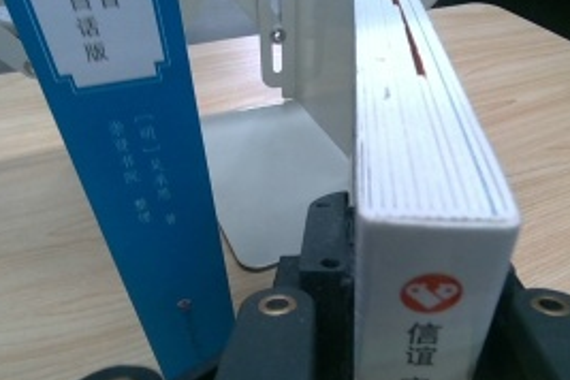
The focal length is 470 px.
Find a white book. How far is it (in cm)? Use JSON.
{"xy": [434, 203], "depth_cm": 5.6}
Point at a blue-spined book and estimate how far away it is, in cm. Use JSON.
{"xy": [92, 1], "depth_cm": 8.0}
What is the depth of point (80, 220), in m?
0.23
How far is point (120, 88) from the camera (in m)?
0.09
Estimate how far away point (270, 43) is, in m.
0.29
